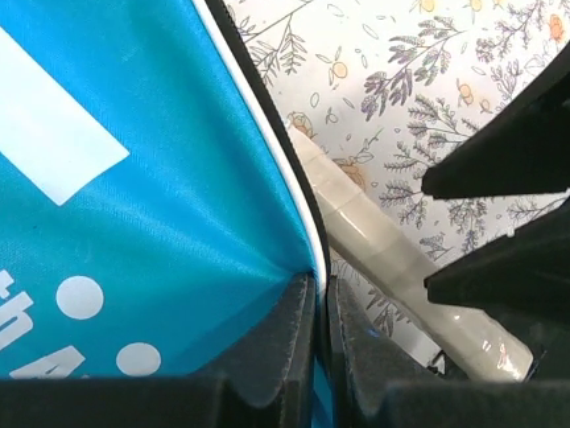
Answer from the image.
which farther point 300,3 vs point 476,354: point 300,3
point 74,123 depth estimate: 6 inches
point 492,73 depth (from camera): 14 inches
